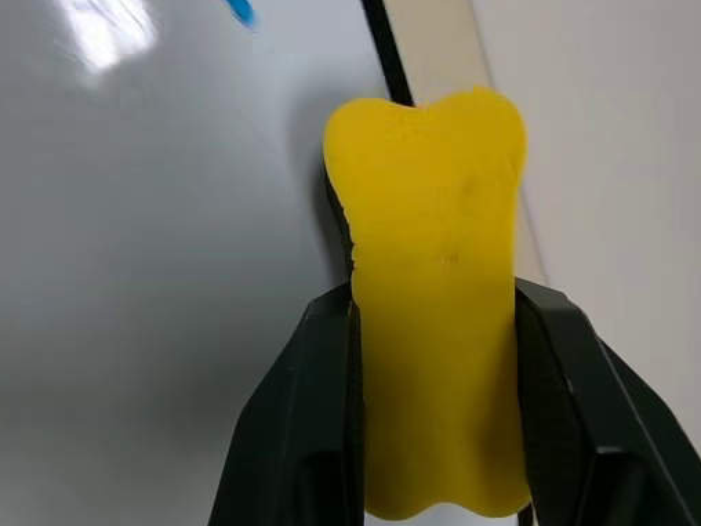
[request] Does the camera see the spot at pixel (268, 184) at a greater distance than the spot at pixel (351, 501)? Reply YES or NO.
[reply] YES
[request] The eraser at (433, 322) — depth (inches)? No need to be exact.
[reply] Roughly 3 inches from the viewpoint.
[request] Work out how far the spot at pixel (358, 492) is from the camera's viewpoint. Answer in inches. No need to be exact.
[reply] Its depth is about 3 inches.
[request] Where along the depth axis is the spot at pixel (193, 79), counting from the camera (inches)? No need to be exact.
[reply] Somewhere near 4 inches.
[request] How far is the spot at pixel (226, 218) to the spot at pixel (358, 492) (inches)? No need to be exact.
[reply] It's about 2 inches.
